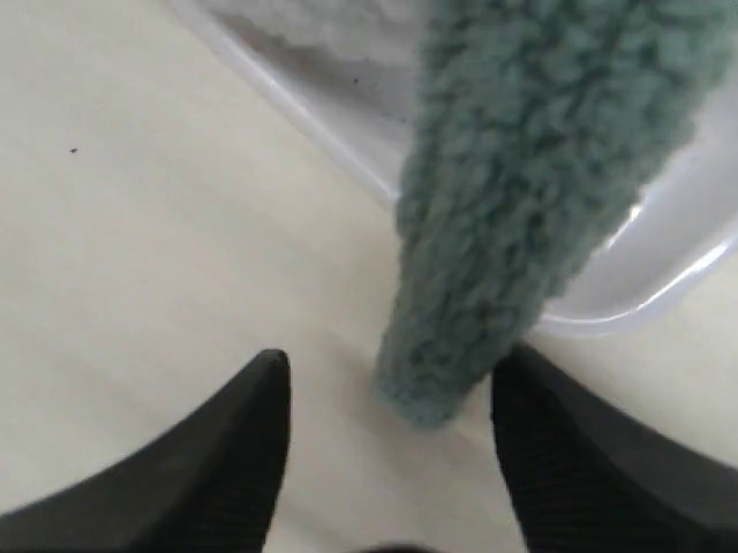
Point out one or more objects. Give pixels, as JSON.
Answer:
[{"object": "green scarf", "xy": [532, 173]}]

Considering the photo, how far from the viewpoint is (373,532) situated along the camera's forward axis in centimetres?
17.7

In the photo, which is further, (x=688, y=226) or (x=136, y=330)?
(x=136, y=330)

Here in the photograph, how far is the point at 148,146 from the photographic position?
0.181m

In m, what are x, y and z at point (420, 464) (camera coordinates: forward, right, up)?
(0.174, 0.016, -0.064)

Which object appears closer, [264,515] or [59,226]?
[264,515]

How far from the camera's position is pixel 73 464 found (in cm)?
19.5

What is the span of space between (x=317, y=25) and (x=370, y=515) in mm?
149

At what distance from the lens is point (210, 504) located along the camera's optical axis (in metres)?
0.070

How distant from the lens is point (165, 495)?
6.4cm

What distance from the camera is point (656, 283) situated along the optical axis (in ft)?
0.516

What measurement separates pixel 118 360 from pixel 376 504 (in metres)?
0.096

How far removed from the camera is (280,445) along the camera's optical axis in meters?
0.110

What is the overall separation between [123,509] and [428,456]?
0.125 m

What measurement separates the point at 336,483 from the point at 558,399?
4.29 inches

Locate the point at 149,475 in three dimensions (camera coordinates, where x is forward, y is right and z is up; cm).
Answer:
(7.0, -2.7, -2.7)

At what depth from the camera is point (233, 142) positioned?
176 mm

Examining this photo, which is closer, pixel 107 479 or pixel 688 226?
pixel 107 479
